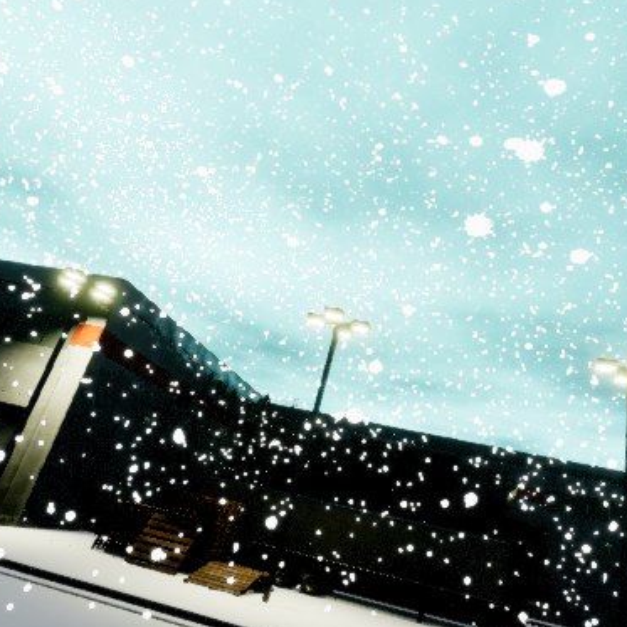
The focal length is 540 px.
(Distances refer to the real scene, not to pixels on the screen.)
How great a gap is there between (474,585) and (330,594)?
21.1 feet

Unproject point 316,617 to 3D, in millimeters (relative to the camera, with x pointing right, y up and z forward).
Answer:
(221, -9371, 16540)

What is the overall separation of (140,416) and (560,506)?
29.3 m

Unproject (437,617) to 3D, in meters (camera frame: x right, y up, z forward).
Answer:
(6.31, -15.15, 25.99)

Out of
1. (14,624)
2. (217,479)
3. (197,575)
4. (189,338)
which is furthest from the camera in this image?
(189,338)

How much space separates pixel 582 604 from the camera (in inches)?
1358

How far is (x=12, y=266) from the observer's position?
91.7 ft

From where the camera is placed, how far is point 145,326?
28.5 meters

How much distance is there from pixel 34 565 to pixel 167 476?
1781 cm

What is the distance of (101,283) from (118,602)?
13.7 meters

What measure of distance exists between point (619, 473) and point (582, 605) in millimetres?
9442

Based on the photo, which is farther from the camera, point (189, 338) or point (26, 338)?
point (189, 338)

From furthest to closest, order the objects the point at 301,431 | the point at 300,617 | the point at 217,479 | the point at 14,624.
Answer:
1. the point at 301,431
2. the point at 217,479
3. the point at 300,617
4. the point at 14,624

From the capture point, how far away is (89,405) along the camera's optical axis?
2556 cm

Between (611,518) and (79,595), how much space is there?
1403 inches

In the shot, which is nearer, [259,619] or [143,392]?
[259,619]

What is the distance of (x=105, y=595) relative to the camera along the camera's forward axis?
46.4 ft

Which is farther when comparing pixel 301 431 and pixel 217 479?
pixel 301 431

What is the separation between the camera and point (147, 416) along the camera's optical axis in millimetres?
29785

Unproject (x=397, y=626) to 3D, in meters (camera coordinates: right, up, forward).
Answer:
(3.05, -10.98, 18.50)

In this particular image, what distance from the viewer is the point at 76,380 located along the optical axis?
24447 millimetres

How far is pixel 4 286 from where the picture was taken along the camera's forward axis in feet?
91.4

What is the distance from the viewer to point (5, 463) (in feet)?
71.3
